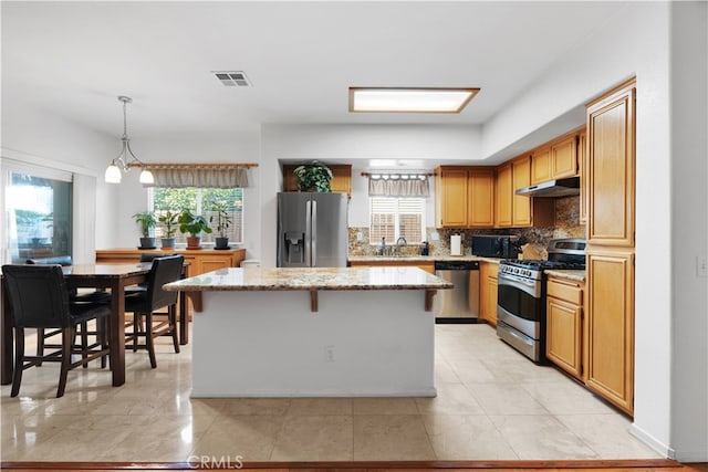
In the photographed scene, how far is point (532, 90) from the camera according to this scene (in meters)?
3.45

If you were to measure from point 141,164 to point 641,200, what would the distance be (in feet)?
18.9

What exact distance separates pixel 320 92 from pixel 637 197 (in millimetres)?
2709

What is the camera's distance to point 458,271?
16.1ft

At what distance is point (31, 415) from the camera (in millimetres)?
2438

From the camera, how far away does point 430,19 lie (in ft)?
8.06

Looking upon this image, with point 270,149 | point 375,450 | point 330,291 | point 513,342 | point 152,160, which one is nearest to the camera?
point 375,450

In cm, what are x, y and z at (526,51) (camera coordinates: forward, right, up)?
(286, 130, 139)

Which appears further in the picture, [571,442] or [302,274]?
[302,274]

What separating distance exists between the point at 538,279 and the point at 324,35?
2689mm

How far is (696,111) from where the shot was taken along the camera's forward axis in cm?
197

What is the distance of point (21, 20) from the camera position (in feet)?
8.11

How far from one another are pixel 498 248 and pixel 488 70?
2.52 m

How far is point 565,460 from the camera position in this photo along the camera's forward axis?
196 centimetres

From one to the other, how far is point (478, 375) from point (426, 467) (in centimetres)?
141

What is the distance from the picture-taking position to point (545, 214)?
4.40 m

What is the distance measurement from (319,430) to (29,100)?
438 cm

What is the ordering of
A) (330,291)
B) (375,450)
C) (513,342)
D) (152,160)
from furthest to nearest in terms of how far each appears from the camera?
(152,160) → (513,342) → (330,291) → (375,450)

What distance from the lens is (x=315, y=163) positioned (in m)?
4.95

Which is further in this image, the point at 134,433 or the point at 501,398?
the point at 501,398

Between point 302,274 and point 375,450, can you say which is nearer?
point 375,450

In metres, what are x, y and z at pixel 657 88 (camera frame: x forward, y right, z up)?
(2.04, 1.64, 0.79)

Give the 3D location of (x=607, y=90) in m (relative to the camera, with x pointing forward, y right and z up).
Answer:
(2.51, 1.68, 0.97)
